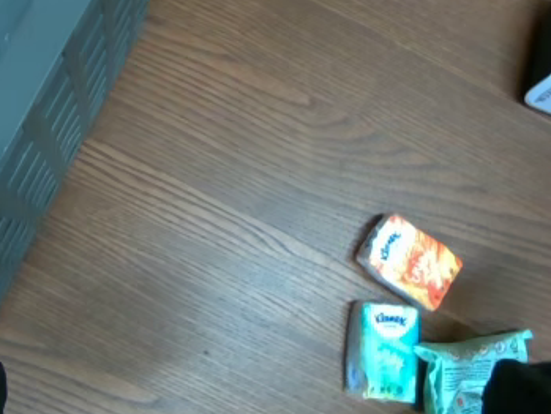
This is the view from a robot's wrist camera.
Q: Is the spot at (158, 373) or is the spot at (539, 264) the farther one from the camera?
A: Looks like the spot at (539, 264).
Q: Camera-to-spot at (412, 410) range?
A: About 44.4cm.
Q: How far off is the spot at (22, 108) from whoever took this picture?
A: Looks like 20.1cm.
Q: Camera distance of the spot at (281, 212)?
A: Depth: 44.2cm.
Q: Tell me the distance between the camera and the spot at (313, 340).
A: Roughly 43.3cm from the viewpoint.
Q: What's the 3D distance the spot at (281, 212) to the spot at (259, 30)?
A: Roughly 16.6cm.
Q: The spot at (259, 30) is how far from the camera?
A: 46.2cm from the camera.
